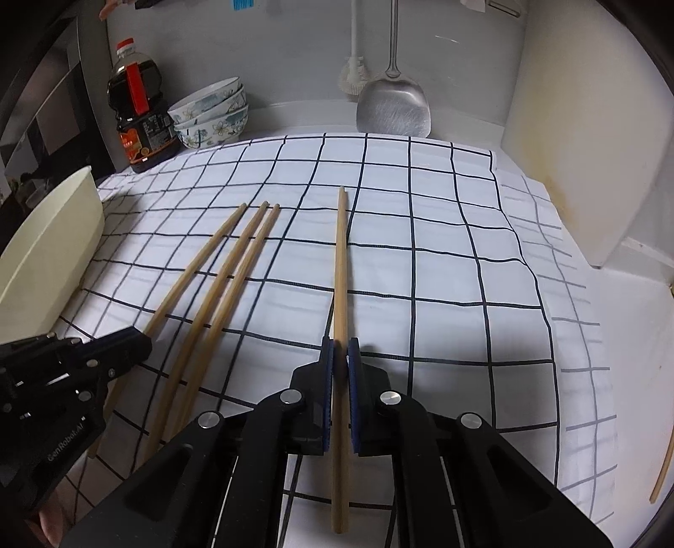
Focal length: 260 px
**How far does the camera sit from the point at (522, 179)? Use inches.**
8.7 in

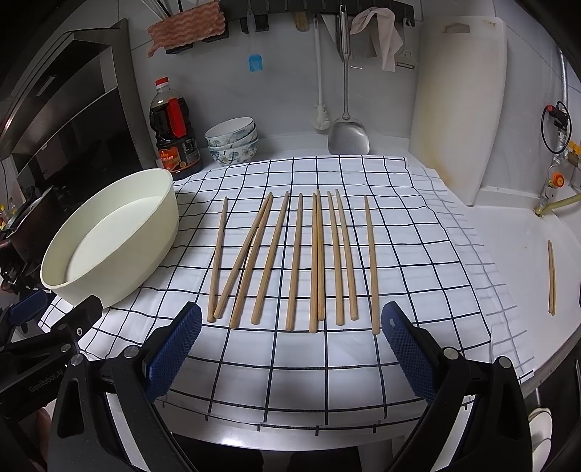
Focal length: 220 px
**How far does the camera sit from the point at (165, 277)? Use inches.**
10.1 in

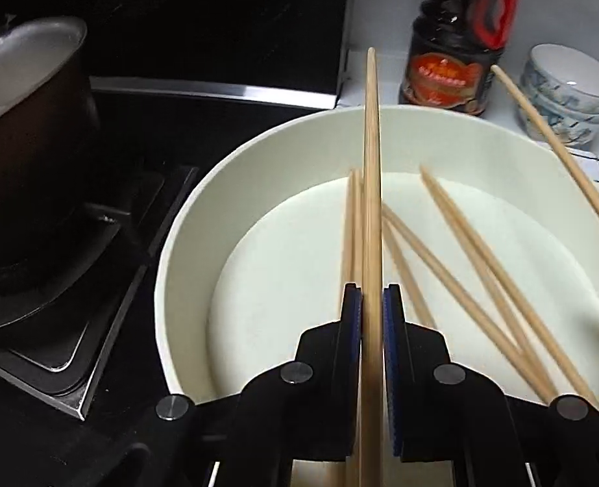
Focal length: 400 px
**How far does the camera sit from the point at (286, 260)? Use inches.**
10.0 in

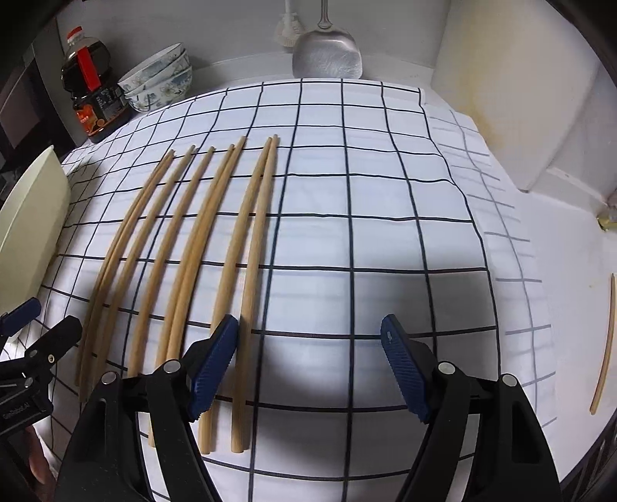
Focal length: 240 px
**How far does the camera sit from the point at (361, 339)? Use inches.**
4.6 in

